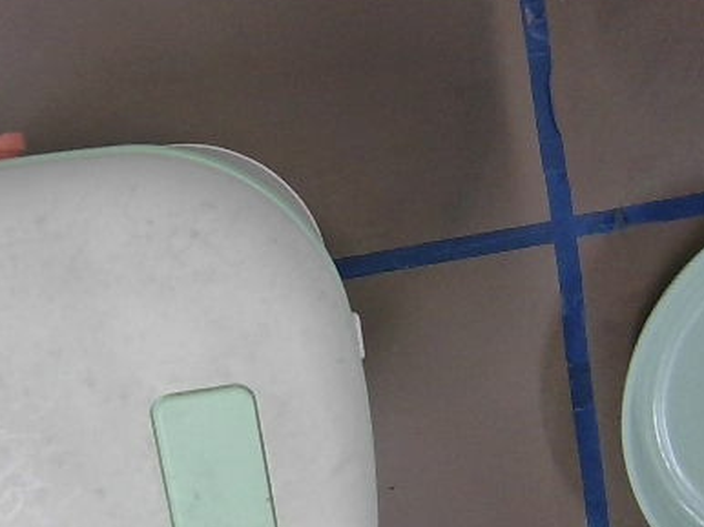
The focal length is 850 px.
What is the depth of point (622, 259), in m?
0.380
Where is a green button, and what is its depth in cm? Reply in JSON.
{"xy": [208, 440], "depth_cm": 20.9}
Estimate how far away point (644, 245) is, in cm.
37.8
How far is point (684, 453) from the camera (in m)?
0.384
